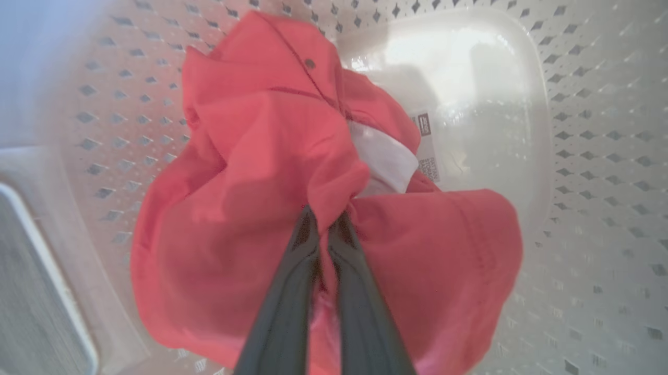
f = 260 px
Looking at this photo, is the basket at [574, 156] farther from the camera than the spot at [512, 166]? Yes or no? no
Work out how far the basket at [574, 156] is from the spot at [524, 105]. approx. 0.044m
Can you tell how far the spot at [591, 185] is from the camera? approx. 0.127m
